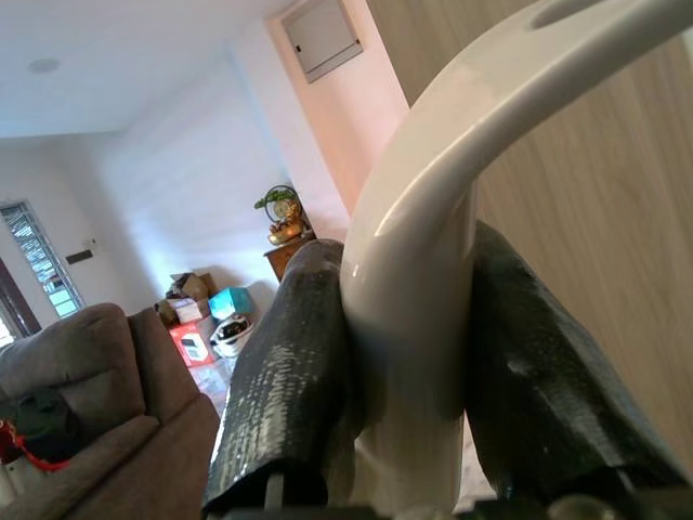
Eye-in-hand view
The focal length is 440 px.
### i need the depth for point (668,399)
91.5cm, roughly.

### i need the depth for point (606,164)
81.2cm, roughly.

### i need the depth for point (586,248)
86.9cm, roughly.

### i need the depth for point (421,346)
6.9cm, roughly.

